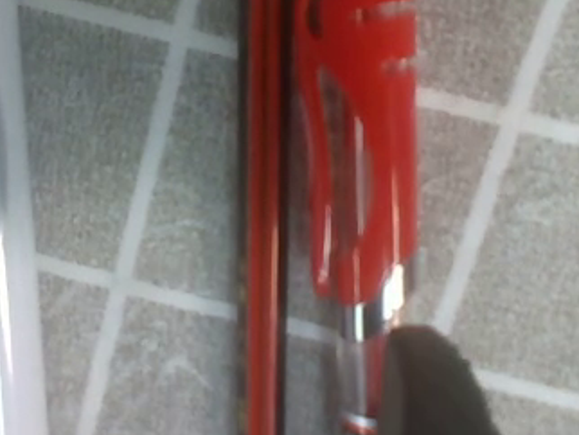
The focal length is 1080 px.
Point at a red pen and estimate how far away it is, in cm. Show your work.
Pixel: (353, 2)
Endpoints: (312, 233), (416, 231)
Span in pixels = √((416 − 312)² + (233 − 231)²) = 104 px
Physical span ≈ 1.5 cm
Distance from the camera = focal length × physical span / span in pixels = 1080 × 1.5 / 104 = 15.6 cm
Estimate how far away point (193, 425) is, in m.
0.175
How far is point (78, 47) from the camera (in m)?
0.159
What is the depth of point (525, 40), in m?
0.153
